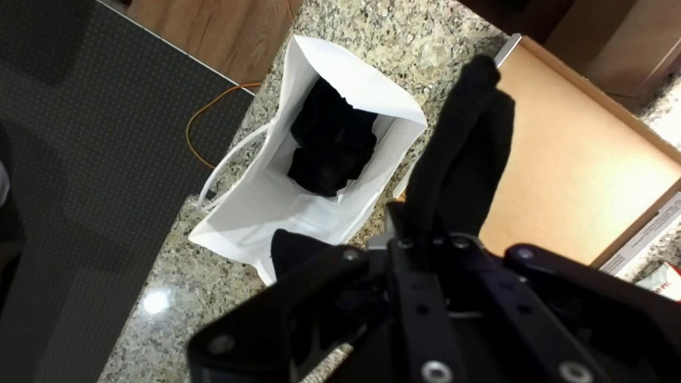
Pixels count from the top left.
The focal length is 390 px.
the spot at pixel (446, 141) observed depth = 0.13 m
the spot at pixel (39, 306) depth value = 1.87 m
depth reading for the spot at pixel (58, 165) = 1.62 m
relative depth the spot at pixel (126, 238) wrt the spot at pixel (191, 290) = 1.06 m
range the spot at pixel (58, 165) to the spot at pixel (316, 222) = 1.56 m
